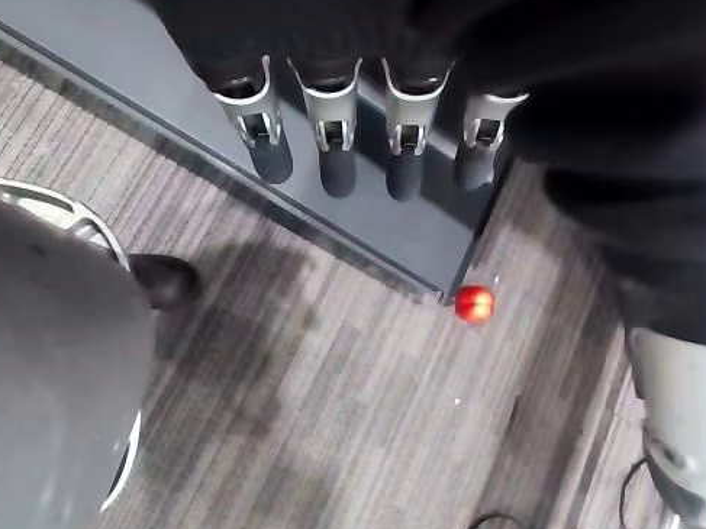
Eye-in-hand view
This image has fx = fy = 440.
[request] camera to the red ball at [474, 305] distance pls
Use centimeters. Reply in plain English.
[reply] The red ball at [474, 305] sits 61.5 cm from the camera.
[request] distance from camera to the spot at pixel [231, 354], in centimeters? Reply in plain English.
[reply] The spot at pixel [231, 354] has a depth from the camera of 57.2 cm.
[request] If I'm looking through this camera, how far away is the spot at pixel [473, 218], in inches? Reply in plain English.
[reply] From the lens, the spot at pixel [473, 218] is about 20.4 in away.
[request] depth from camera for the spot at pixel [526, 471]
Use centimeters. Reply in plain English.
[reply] Measured from the camera, the spot at pixel [526, 471] is 68.5 cm away.
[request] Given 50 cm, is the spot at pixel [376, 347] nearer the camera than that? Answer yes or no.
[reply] no
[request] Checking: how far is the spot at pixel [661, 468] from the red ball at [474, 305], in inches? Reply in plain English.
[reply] From the spot at pixel [661, 468] to the red ball at [474, 305] it is 19.5 in.
